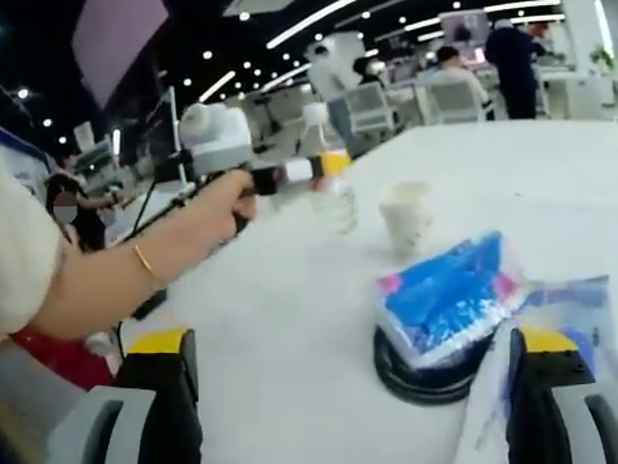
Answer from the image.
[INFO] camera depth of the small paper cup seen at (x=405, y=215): 310 mm
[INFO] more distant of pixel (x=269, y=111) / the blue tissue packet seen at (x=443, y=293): Pixel (x=269, y=111)
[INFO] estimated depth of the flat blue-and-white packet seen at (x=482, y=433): 118 mm
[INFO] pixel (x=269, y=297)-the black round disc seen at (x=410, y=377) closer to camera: The black round disc seen at (x=410, y=377)
